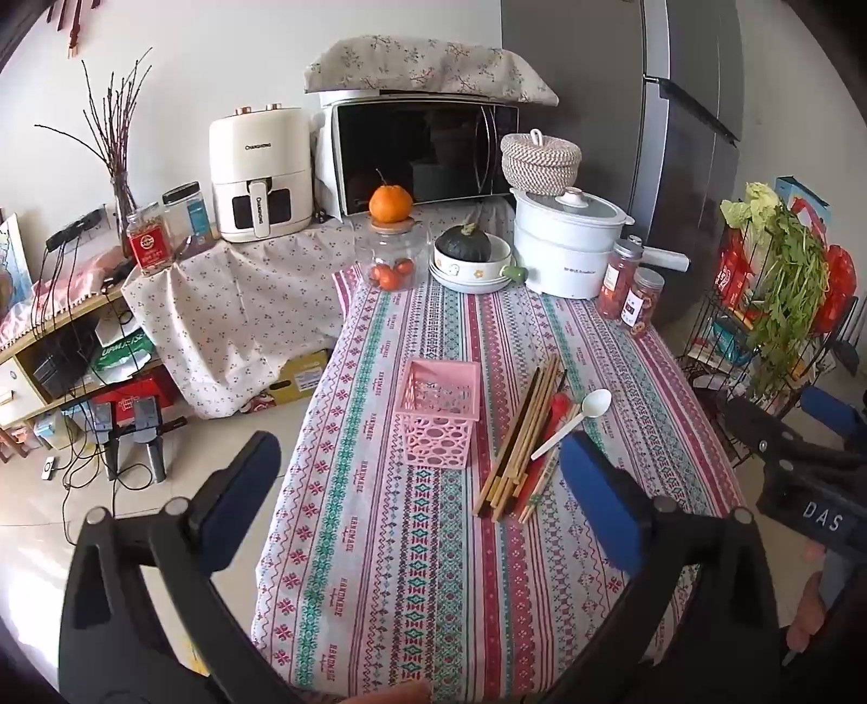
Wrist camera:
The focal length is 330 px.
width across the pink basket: 3 inches
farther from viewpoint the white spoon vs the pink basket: the white spoon
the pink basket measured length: 5 inches
